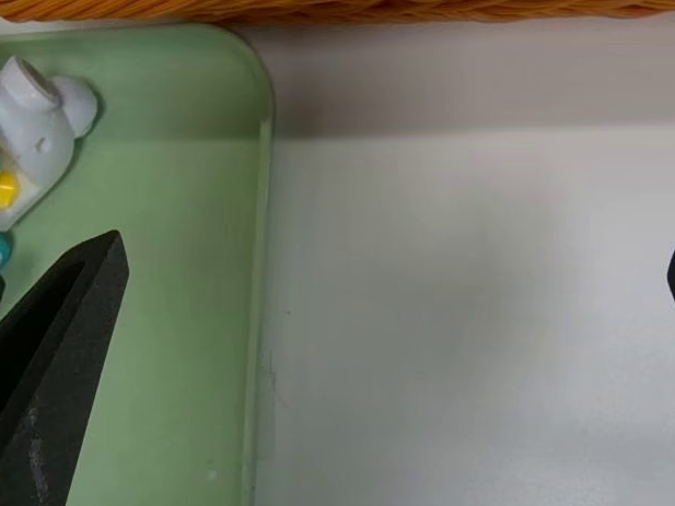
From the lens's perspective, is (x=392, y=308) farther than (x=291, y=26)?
No

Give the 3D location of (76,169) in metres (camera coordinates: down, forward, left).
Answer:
(-0.032, 0.278, 0.101)

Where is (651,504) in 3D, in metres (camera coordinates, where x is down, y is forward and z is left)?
(0.078, 0.216, -0.097)

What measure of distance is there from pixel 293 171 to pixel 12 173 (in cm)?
9.8

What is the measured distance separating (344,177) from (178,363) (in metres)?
0.089

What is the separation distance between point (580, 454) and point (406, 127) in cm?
12.7

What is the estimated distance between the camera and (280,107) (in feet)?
0.888

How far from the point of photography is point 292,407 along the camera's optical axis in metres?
0.243

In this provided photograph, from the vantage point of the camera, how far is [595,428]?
0.736 ft

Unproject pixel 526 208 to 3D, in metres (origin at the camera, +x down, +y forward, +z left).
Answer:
(-0.015, 0.246, -0.065)

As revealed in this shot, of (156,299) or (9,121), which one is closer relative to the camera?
(9,121)

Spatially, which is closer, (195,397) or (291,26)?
(195,397)

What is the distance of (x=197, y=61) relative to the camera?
27.3cm

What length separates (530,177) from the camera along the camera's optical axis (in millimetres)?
248

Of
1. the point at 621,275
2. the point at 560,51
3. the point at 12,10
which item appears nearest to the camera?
the point at 12,10

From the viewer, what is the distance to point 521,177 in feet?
0.816

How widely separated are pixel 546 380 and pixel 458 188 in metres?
0.072

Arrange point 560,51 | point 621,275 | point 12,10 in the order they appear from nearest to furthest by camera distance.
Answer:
point 12,10 < point 621,275 < point 560,51

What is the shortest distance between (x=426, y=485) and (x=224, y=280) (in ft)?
0.329

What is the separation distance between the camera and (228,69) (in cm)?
27.1

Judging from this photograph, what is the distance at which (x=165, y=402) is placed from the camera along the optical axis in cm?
25.1

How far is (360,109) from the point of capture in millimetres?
265
